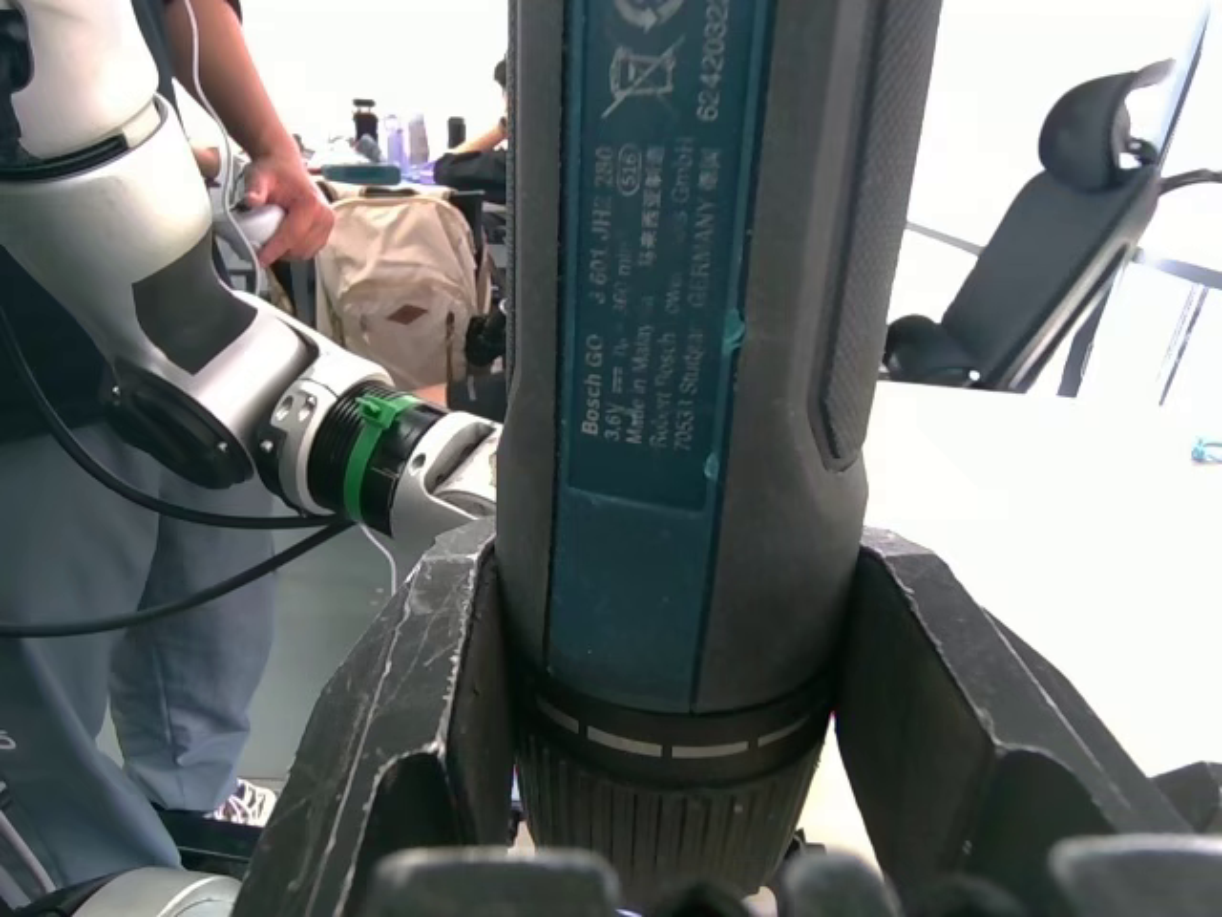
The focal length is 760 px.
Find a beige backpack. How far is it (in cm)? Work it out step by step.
Location: (417, 258)
Edges: (317, 283), (488, 297)
Size in the image = √((488 - 317)² + (297 - 283)²) = 172 px
Actual size ≈ 28.5 cm
Distance from the camera = focal length × actual size / size in the image = 760 × 28.5 / 172 = 125.9 cm
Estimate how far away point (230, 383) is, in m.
0.283
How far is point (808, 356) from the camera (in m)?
0.061
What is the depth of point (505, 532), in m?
0.074
